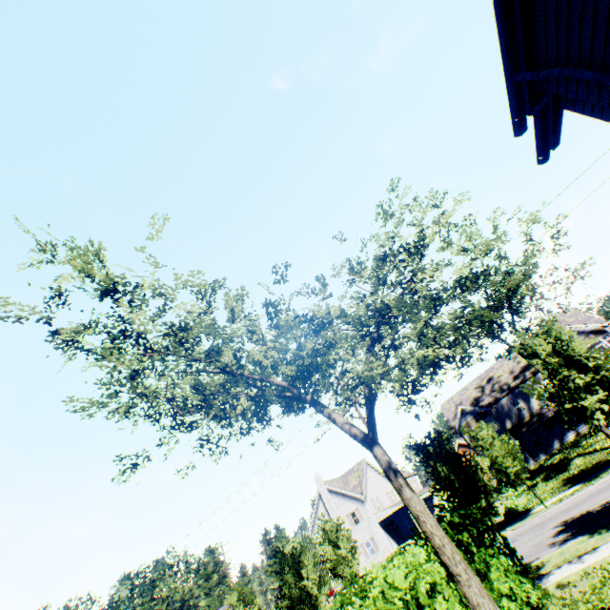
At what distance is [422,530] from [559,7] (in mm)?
10330

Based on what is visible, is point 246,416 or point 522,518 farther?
point 522,518

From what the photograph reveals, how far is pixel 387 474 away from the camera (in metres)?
8.66

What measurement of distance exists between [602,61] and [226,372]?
33.2 feet

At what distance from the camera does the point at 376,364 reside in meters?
8.80

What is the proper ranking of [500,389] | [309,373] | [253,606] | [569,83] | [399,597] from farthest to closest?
[500,389] → [253,606] → [309,373] → [399,597] → [569,83]

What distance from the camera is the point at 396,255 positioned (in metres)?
11.8

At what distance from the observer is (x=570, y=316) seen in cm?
3819

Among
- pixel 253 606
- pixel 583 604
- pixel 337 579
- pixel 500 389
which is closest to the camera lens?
pixel 583 604

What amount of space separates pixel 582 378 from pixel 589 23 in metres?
13.3

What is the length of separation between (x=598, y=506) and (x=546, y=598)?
27.3 feet

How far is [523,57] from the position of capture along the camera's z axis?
480 centimetres

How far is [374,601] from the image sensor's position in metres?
5.45

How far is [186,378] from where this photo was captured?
8180mm

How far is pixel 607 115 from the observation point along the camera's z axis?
538 cm

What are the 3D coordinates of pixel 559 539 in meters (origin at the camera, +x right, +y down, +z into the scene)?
(11.73, 10.81, 14.03)

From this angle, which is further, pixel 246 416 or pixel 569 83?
pixel 246 416

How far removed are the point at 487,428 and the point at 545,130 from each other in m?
23.2

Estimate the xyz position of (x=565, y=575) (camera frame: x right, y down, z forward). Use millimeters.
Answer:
(8874, 9199, 10383)

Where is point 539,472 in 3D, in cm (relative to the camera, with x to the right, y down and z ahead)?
(2197, 1564, 2852)

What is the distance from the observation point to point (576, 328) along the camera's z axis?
112 feet

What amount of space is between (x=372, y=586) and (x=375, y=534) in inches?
1581
